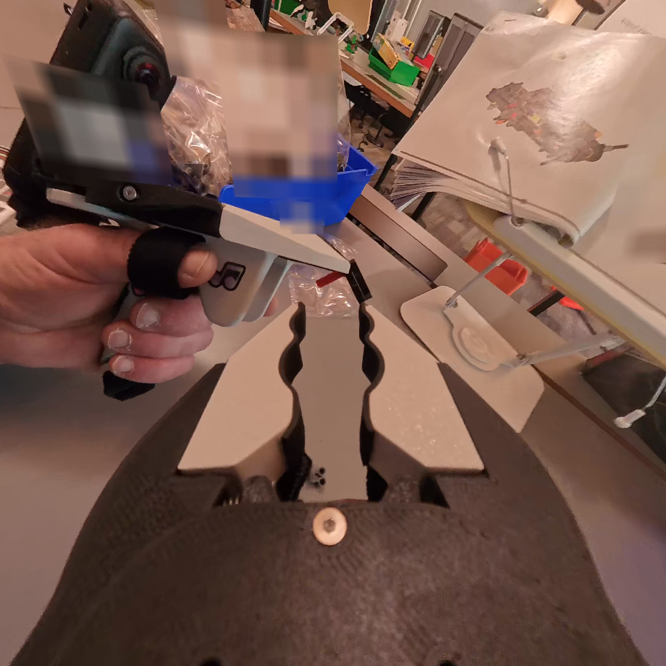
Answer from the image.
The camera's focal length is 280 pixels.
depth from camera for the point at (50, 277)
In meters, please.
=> ~0.132 meters
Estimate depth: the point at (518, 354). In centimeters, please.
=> ~46.3 centimeters
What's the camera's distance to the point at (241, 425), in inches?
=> ~2.8 inches
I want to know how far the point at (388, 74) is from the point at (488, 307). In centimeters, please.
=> ~187.6 centimeters
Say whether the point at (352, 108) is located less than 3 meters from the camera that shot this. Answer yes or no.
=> Yes
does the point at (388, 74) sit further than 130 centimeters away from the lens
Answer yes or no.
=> Yes
